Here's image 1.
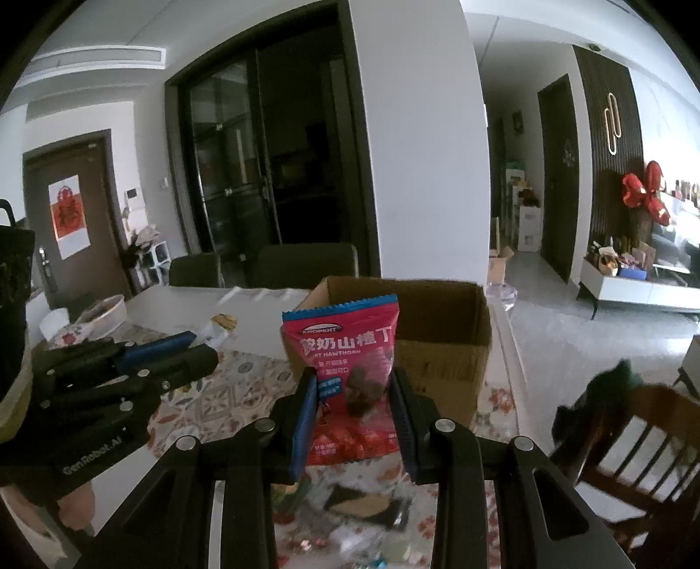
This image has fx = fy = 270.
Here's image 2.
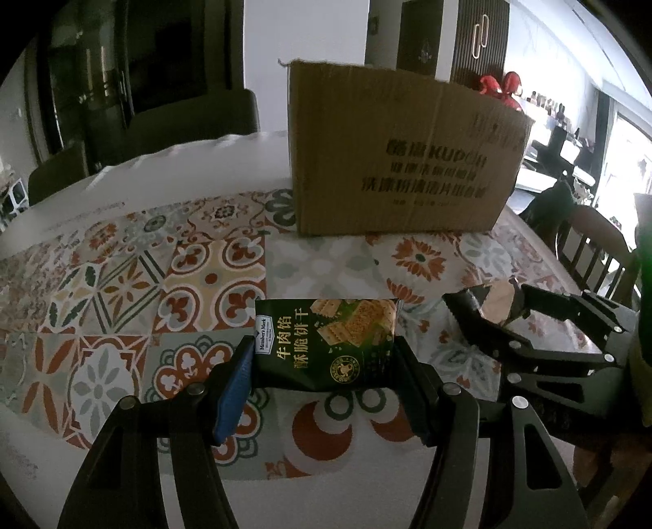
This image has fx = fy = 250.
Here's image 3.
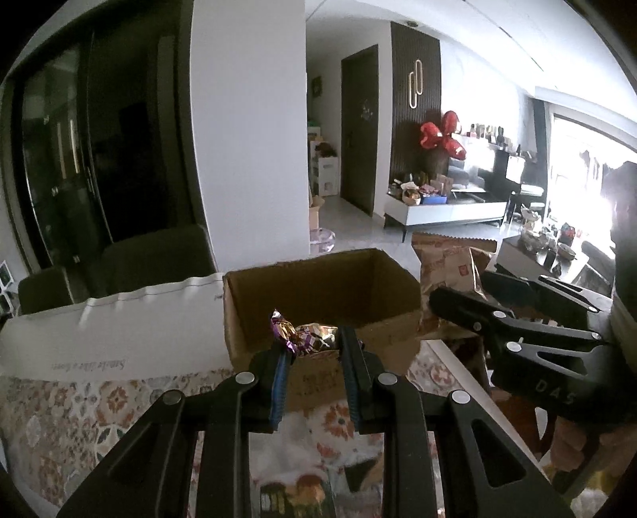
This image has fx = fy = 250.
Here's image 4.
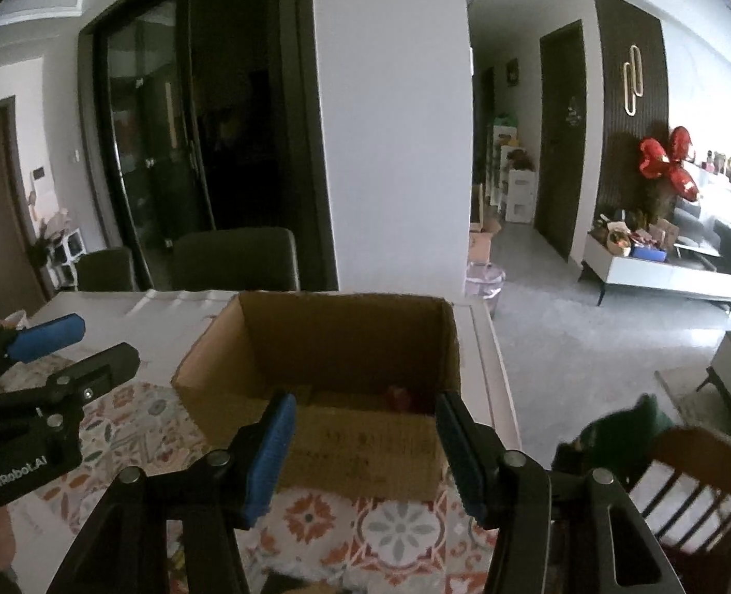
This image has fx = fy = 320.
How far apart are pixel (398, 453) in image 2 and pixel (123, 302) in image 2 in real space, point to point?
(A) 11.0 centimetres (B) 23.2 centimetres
B

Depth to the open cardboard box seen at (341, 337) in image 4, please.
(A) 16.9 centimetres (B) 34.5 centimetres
B

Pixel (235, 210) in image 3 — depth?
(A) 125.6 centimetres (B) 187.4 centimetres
A

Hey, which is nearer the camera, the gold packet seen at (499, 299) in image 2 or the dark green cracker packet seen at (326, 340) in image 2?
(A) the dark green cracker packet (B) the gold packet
A

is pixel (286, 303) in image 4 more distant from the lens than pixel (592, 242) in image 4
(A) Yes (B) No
B

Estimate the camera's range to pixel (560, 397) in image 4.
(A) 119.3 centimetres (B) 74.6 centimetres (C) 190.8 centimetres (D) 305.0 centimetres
A

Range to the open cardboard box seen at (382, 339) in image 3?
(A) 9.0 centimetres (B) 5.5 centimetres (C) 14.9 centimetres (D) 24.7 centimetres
D

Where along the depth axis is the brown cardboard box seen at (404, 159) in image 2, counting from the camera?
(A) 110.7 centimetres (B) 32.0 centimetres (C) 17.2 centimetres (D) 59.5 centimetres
C

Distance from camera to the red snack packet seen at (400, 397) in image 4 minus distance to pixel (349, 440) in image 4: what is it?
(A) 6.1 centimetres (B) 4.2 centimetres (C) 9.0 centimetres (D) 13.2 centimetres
D

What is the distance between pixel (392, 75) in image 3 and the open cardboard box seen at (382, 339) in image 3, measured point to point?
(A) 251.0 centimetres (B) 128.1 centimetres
A

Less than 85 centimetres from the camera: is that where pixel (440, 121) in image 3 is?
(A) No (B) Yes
A

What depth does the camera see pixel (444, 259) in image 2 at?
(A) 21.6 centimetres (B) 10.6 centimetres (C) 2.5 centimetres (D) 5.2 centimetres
A

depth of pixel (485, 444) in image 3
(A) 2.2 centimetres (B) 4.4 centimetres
B

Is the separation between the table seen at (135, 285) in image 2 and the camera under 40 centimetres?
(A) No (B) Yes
B

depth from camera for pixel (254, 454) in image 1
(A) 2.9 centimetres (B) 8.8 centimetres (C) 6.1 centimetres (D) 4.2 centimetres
C

